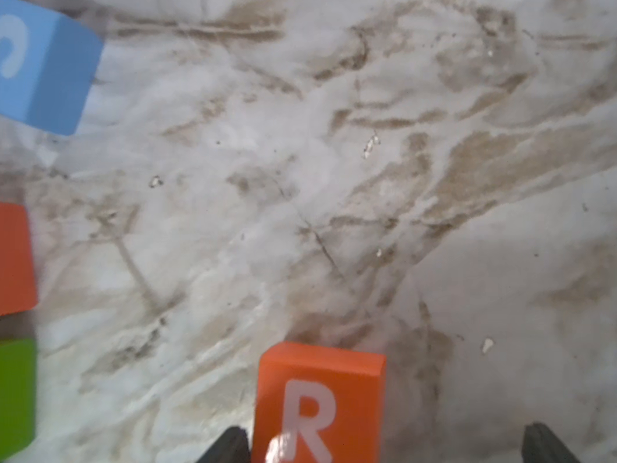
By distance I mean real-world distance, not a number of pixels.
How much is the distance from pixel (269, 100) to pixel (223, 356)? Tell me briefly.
My estimate is 0.069m.
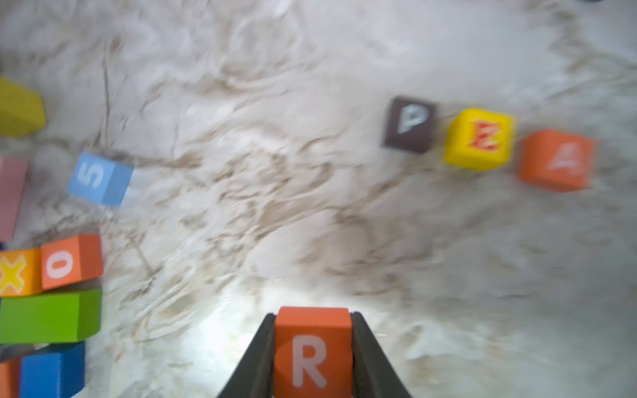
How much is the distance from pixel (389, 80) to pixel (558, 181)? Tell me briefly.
My estimate is 0.122m.
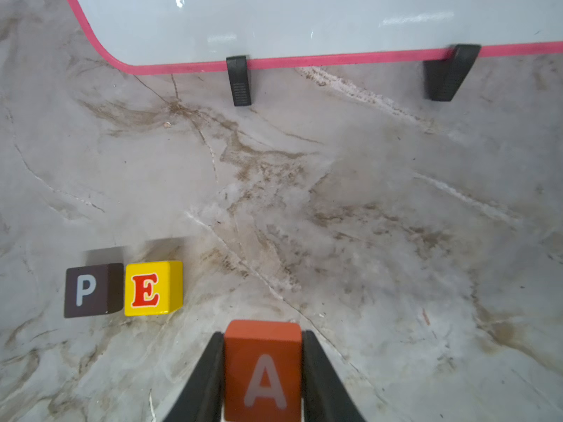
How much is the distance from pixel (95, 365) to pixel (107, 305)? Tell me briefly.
My estimate is 0.044m.
